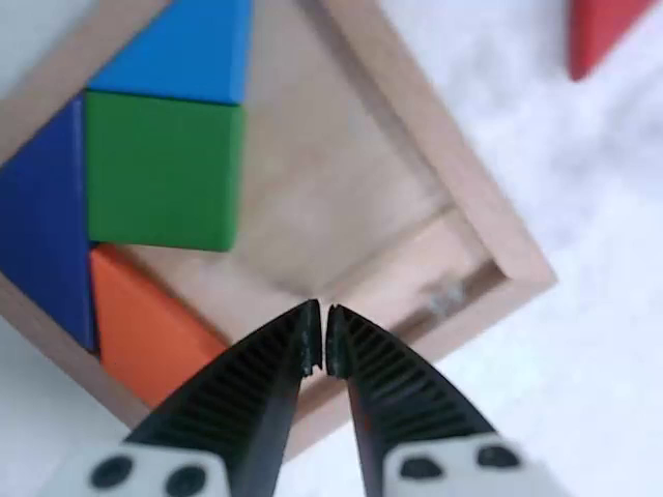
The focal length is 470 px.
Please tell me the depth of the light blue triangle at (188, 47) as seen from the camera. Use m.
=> 0.103 m
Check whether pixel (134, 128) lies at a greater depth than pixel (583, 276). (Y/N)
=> N
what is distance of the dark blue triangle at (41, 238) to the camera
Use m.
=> 0.115 m
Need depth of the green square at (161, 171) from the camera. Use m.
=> 0.111 m
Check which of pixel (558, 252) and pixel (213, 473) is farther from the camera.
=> pixel (558, 252)
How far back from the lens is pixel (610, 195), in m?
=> 0.121 m
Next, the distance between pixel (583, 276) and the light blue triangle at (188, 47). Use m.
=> 0.116 m
